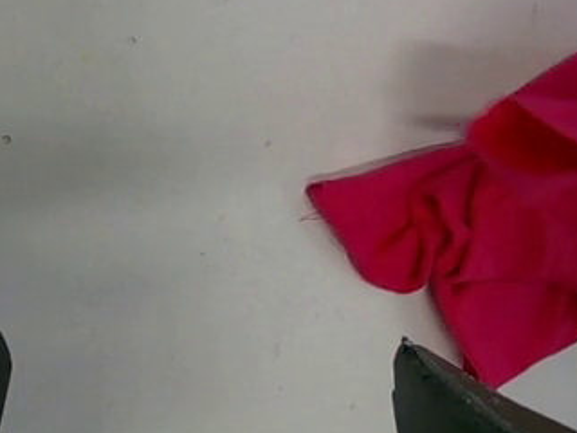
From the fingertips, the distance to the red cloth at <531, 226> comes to 32.6 centimetres.
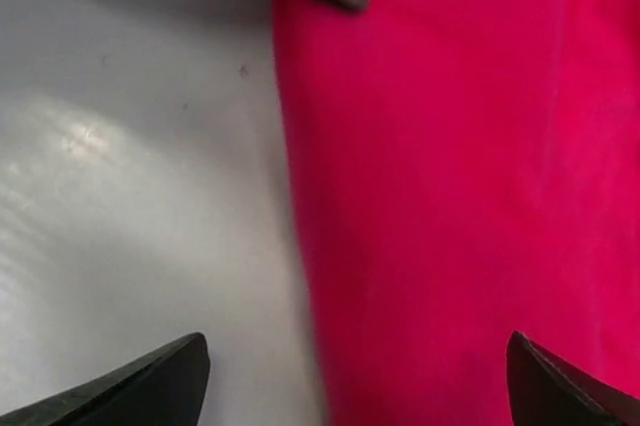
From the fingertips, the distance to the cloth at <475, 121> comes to 9.3 centimetres.
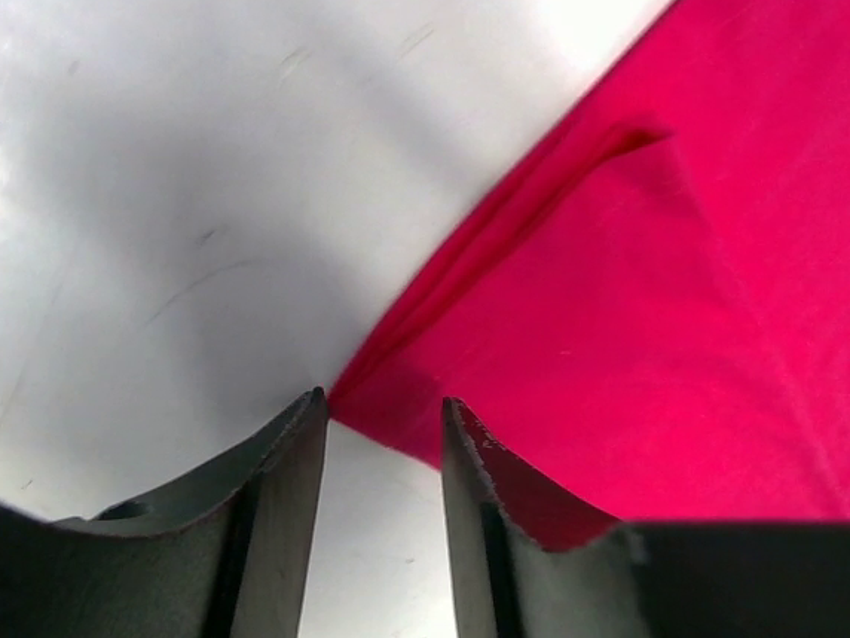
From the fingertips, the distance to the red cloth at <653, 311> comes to 10.5 centimetres.
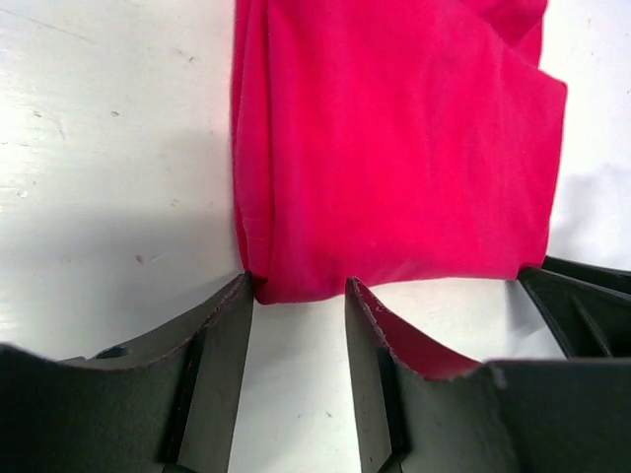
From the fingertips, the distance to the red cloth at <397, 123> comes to 8.9 centimetres.
